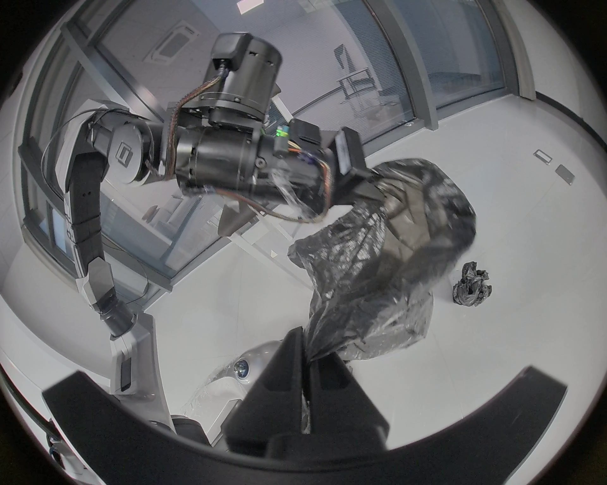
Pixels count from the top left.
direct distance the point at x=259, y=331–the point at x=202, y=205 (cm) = 104.0
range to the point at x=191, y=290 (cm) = 127.2
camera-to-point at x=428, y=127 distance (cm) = 81.0
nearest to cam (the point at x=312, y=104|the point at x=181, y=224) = point at x=312, y=104
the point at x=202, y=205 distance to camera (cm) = 116.1
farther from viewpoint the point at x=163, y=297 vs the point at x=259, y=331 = point at x=163, y=297
